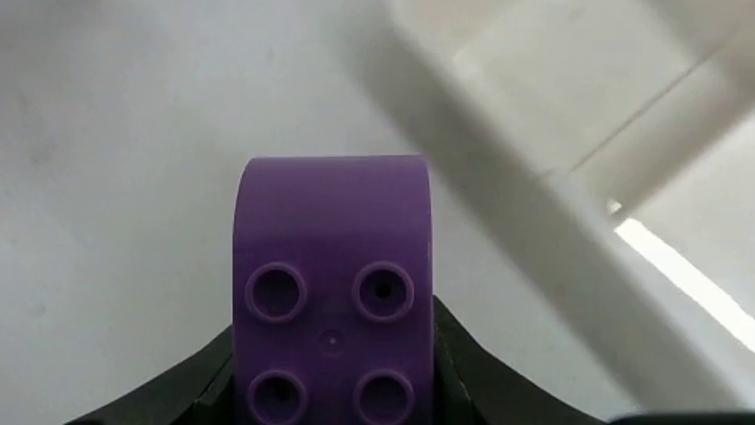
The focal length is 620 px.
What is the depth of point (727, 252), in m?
0.204
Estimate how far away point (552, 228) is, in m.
0.219
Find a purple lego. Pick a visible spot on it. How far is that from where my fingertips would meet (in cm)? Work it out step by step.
Where the fingertips would meet: at (350, 310), depth ≈ 14.9 cm
Purple lego: at (332, 230), depth ≈ 9.8 cm
Ahead = object depth - fingertip depth = 9.8 - 14.9 = -5.1 cm
Right of the fingertips ≈ -0.1 cm
Down from the fingertips ≈ -1.9 cm
Straight-line distance = √(ahead² + right² + down²) = √((-5.1)² + (-0.1)² + (-1.9)²) = 5.4 cm
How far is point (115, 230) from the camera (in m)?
0.247
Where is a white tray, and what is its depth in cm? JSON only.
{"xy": [645, 28], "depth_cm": 21.8}
